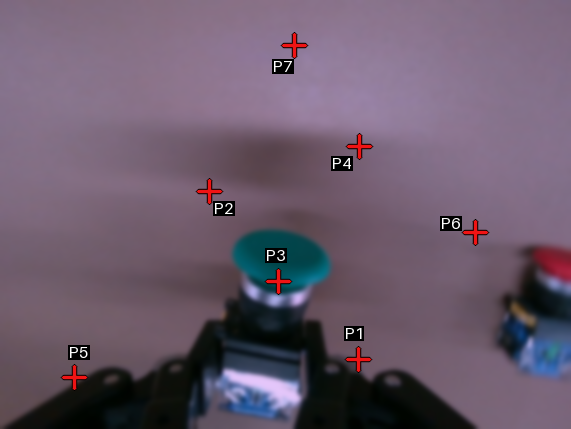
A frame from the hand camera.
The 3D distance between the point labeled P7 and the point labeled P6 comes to 16.7 cm.
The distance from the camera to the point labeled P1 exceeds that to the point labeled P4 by 3.8 cm.
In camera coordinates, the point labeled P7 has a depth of 20.5 cm.
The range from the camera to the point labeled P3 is 12.4 cm.
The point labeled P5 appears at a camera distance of 27.3 cm.
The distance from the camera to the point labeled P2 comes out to 23.0 cm.
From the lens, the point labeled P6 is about 22.8 cm away.
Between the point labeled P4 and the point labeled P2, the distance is 10.2 cm.
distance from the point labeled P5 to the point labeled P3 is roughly 24.8 cm
